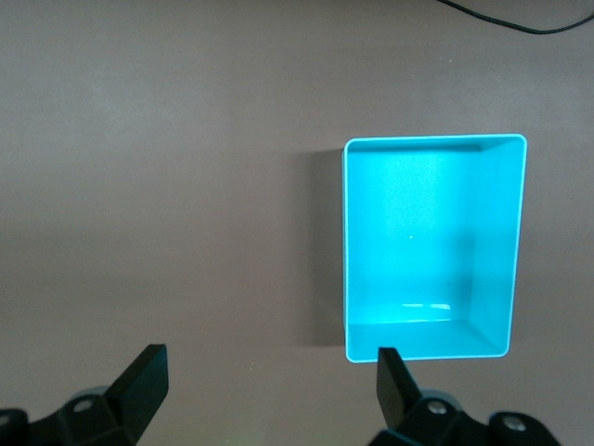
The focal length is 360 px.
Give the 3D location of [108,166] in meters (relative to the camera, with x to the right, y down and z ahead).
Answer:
(-0.305, -0.092, 0.569)

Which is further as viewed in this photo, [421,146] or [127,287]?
[127,287]

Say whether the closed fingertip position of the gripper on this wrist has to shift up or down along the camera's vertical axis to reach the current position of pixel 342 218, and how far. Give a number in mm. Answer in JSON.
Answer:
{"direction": "up", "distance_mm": 69}

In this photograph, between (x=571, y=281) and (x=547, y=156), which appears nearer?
(x=547, y=156)

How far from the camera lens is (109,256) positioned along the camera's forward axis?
1.959 feet

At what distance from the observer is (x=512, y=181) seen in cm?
50.4

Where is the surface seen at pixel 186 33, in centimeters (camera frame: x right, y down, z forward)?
(-16.9, -28.5, 53.3)

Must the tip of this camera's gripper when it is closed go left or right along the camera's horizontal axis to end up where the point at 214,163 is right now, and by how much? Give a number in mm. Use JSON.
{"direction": "left", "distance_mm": 123}

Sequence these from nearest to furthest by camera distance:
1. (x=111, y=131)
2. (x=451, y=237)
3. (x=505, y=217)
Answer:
(x=505, y=217), (x=111, y=131), (x=451, y=237)

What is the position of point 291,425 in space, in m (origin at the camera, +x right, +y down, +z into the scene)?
(-0.014, 0.373, 0.664)

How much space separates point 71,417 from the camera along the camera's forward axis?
0.10m

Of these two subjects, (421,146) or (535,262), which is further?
(535,262)

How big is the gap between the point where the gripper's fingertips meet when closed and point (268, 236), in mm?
434

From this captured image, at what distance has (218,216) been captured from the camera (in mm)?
587

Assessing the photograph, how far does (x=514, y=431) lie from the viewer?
0.09 meters

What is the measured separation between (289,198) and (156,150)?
0.22 metres

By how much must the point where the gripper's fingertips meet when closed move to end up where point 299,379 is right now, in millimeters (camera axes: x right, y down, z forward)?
(11, 220, 482)

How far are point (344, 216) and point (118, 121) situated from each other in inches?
14.97

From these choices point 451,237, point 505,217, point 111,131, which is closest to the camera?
point 505,217

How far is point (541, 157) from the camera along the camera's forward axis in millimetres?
575

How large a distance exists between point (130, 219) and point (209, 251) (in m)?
0.14

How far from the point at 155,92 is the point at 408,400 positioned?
1.860 feet

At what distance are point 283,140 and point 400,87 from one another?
19.8 centimetres

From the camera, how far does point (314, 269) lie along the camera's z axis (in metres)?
0.61

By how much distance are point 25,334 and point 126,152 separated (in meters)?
0.37

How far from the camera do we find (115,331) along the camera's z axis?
0.62 meters

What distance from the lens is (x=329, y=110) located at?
557 millimetres
